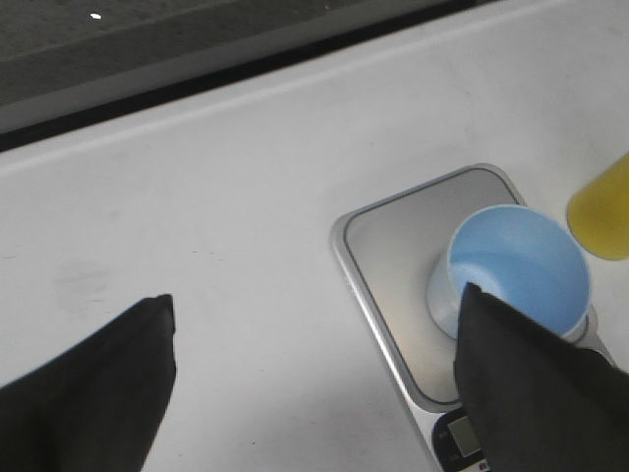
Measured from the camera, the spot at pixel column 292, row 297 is 36.1cm away.
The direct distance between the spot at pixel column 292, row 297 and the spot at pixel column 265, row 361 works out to 4.9cm.
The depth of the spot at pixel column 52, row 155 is 39.2cm.
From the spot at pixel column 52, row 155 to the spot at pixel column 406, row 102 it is 30.1cm.
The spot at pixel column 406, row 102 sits 43.2cm from the camera.
